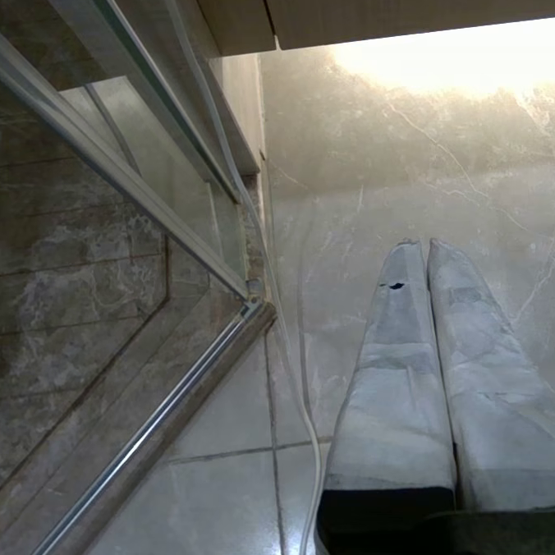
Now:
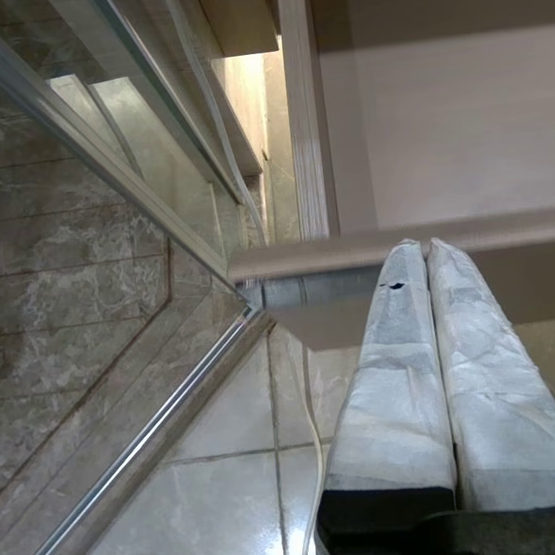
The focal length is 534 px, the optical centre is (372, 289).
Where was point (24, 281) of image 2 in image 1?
[21, 280]
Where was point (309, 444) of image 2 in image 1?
[307, 443]
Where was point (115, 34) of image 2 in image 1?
[112, 33]
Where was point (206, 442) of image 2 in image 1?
[204, 441]
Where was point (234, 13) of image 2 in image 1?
[231, 12]
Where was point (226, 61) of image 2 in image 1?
[223, 61]
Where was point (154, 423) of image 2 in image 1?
[152, 422]
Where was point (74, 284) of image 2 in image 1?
[71, 283]
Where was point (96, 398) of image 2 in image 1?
[93, 397]
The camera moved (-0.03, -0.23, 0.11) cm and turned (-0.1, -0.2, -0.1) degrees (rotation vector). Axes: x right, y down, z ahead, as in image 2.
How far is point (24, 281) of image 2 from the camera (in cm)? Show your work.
Match in image 1: (21, 280)
Lens distortion: small
With the camera's turn undone = (21, 280) rotated by (0.1, 0.2, 0.1) degrees = (24, 278)
Disparity in y = 278 − 281 = -3 px, too small to triangulate
Depth by eye ≈ 62.8 cm
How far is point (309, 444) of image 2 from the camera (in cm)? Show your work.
Match in image 1: (307, 443)
Lens distortion: small
With the camera's turn undone = (307, 443) rotated by (0.1, 0.2, 0.1) degrees = (309, 442)
Disparity in y = 442 − 444 = -2 px, too small to triangulate
Depth by eye ≈ 60.2 cm
